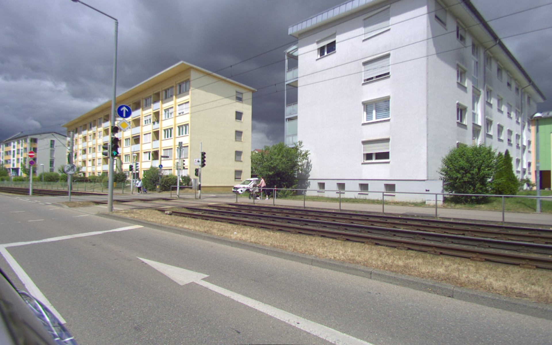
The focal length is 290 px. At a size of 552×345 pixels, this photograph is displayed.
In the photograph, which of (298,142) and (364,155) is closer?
(364,155)

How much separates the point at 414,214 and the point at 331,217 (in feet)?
12.6

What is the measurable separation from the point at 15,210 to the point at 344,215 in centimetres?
1595

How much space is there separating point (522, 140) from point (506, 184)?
73.4 ft

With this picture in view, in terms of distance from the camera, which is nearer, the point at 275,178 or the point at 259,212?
the point at 259,212

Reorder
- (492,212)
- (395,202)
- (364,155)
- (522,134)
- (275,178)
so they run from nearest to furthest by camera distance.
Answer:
(492,212), (395,202), (364,155), (275,178), (522,134)

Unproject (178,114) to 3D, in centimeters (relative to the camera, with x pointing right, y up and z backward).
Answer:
(-1175, 697, -3619)

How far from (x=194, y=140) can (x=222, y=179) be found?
238 inches

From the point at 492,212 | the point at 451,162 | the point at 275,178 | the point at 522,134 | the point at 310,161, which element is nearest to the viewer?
the point at 492,212

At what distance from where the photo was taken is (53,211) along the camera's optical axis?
45.5 feet

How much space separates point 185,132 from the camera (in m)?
35.4

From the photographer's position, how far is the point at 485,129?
23.1 meters

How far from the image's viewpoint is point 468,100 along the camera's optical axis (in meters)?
20.9

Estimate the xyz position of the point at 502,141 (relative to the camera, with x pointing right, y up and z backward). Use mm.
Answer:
(21655, 2705, -26870)

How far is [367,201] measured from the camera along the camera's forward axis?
16.9 m

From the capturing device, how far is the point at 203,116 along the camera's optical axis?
3499 centimetres

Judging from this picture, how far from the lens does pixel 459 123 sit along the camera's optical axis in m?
19.5

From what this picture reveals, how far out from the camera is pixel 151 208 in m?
14.2

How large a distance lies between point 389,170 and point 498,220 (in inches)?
317

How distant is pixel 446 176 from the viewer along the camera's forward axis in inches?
595

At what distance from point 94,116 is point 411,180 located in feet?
204

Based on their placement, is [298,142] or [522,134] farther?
[522,134]

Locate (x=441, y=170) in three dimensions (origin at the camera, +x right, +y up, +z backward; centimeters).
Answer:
(1021, 7, -1730)
